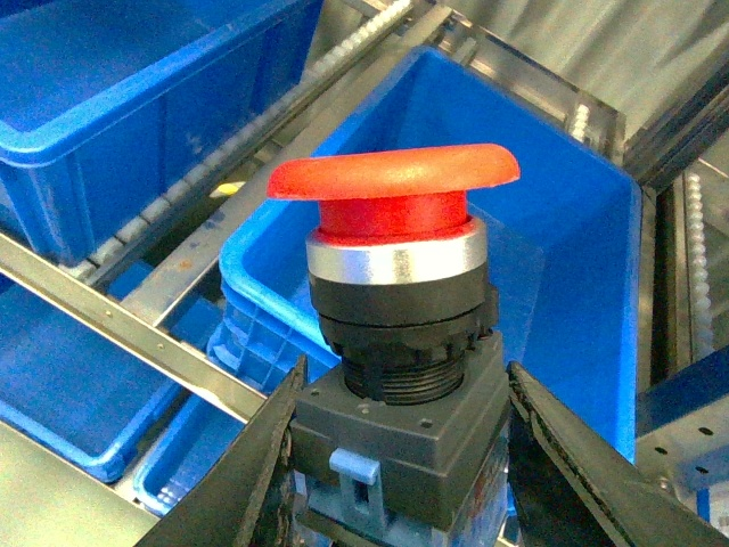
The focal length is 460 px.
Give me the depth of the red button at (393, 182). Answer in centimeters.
6.4 cm

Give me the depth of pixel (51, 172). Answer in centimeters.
31.8 cm

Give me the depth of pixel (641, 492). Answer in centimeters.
6.4 cm

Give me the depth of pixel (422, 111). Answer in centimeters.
63.4 cm

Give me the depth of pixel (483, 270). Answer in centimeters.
7.7 cm

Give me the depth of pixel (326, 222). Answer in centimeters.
7.7 cm

